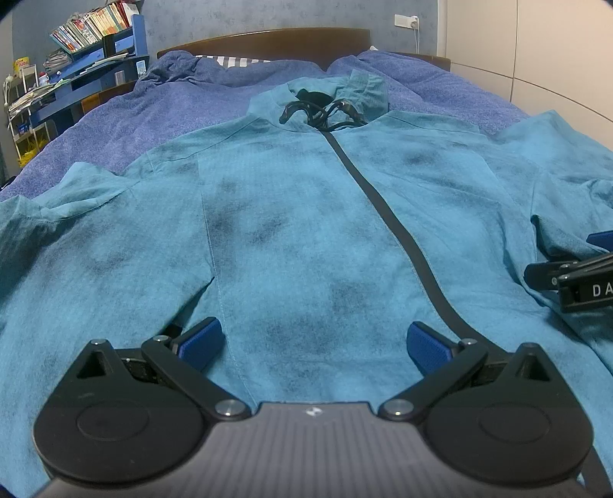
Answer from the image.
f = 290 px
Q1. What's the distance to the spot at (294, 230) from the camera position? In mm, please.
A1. 363 mm.

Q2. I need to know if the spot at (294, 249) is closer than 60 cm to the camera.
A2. Yes.

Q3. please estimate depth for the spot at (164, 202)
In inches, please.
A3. 15.7 in.

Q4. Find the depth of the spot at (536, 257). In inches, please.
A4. 11.3 in.

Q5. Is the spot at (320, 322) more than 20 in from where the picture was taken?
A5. No.

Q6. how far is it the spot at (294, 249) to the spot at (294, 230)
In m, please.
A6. 0.036 m.

